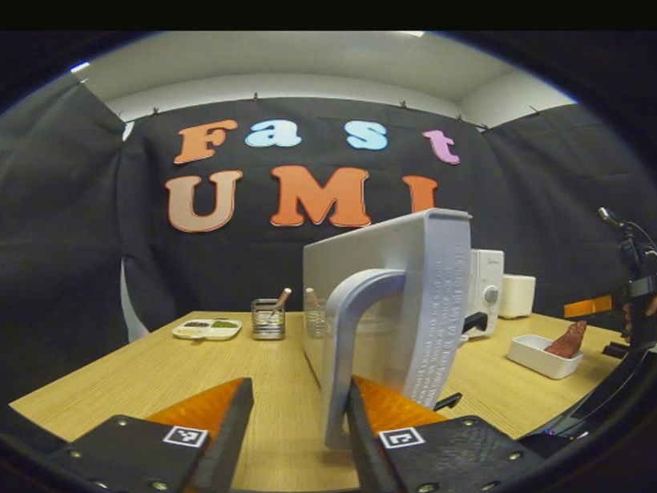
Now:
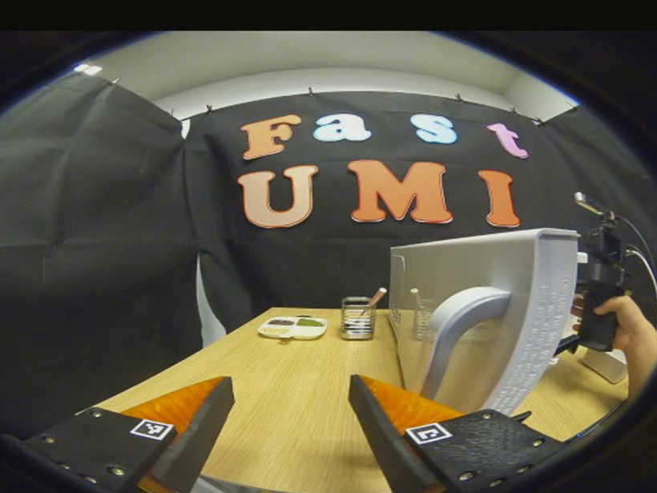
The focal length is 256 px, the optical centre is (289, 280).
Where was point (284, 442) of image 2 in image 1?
hidden
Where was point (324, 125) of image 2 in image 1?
[258, 131]
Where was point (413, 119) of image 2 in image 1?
[347, 126]
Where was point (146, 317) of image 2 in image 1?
[72, 321]
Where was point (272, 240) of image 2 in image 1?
[192, 245]
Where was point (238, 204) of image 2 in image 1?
[163, 209]
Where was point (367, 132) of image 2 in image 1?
[298, 138]
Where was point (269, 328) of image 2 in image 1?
[184, 329]
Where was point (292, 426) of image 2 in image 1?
hidden
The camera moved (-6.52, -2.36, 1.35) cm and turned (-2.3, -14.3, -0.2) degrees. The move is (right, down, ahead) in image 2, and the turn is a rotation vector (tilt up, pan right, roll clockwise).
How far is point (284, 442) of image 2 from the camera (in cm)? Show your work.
Same point in image 1: hidden, so can't triangulate
Estimated depth ~ 24.5 cm
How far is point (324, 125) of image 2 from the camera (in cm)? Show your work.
Same point in image 1: (258, 131)
Lens distortion: too large to triangulate
Estimated depth ~ 90.8 cm
